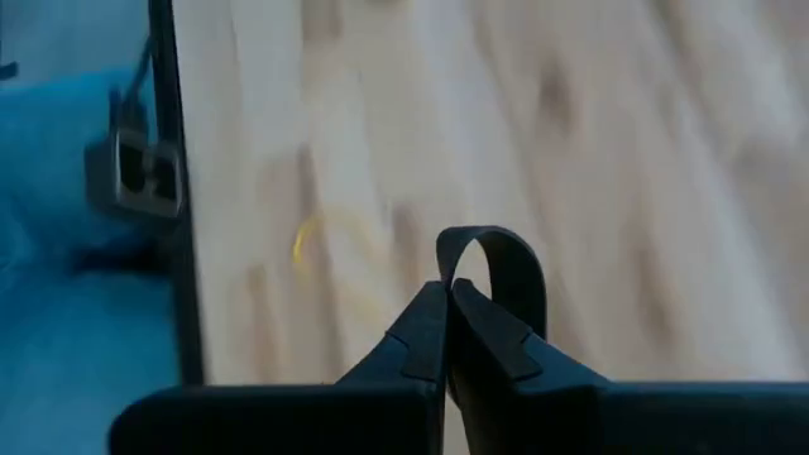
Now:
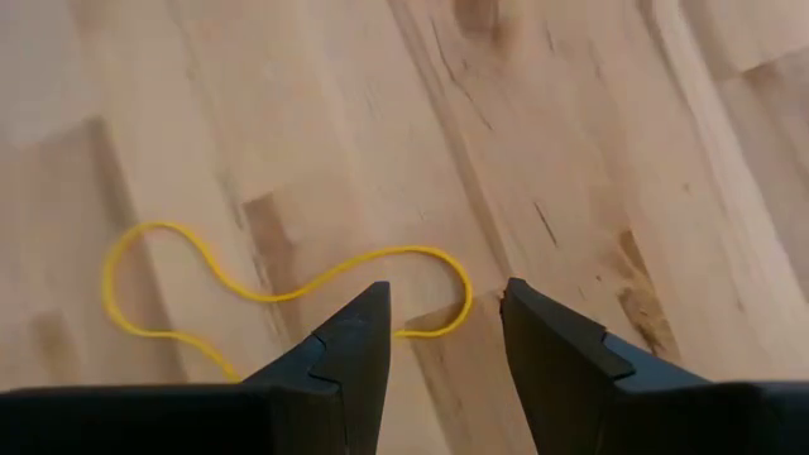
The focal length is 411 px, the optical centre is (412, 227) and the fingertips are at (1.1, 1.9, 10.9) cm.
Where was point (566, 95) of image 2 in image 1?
[610, 154]
